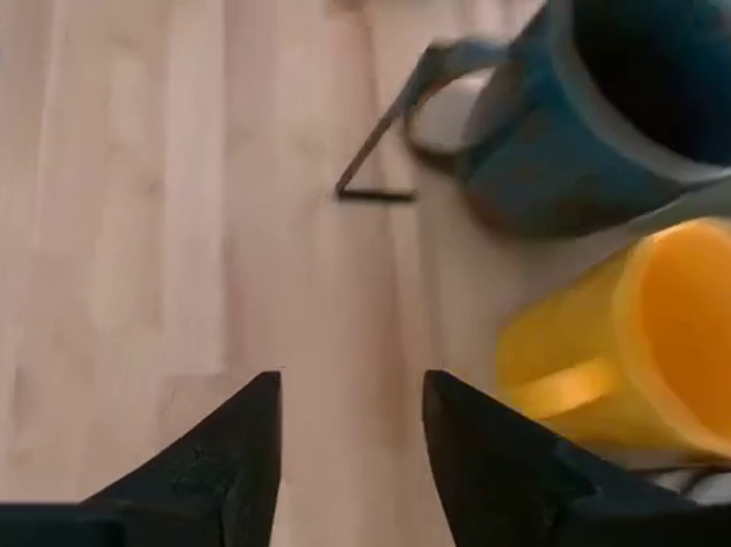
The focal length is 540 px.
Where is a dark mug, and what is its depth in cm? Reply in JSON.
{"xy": [638, 105], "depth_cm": 25.7}
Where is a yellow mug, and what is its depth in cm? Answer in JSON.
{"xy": [667, 358], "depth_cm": 24.8}
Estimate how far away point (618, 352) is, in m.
0.187
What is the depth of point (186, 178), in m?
0.422
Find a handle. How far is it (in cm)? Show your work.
Position in the image: (580, 385)
Edges: (557, 371), (573, 410)
Apparent span = sqrt((573 - 557)**2 + (410 - 371)**2) = 42 px
Actual span ~ 1.4 cm
Distance from the camera = focal length * actual span / apparent span = 540 * 1.4 / 42 = 18.0 cm
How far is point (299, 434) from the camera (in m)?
0.387
